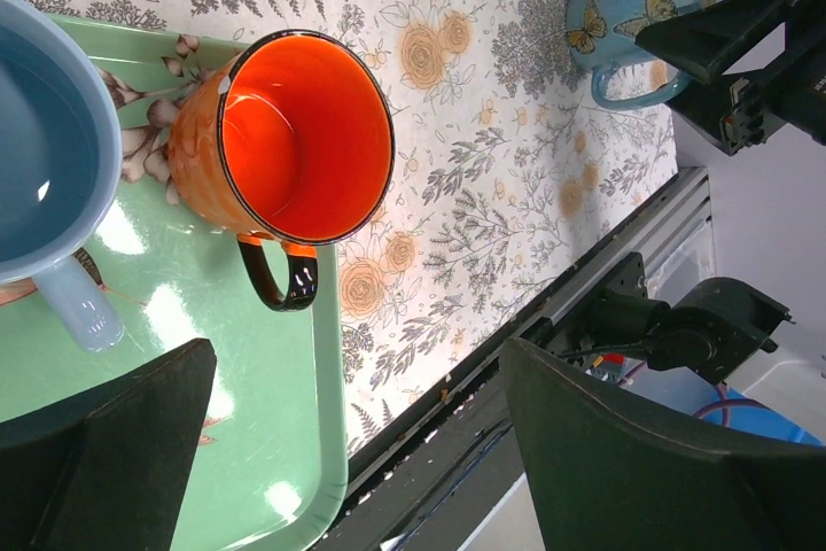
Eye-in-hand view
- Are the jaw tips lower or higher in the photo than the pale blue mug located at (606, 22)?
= lower
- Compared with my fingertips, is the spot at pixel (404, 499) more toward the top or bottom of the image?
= bottom
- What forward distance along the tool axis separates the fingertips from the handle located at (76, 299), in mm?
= 24
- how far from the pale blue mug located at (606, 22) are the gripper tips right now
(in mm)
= 430
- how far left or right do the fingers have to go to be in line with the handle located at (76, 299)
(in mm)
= left 100
